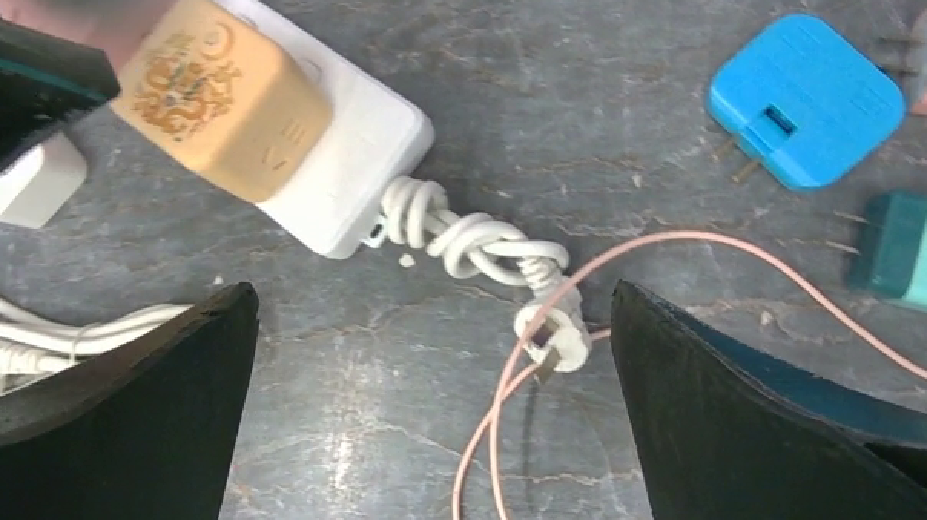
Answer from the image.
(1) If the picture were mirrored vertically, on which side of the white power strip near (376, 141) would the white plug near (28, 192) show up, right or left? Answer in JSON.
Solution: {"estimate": "left"}
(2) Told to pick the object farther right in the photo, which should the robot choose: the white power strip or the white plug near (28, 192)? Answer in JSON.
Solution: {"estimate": "the white power strip"}
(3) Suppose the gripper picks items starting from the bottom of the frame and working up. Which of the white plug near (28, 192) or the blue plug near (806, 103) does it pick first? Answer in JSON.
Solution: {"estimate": "the white plug"}
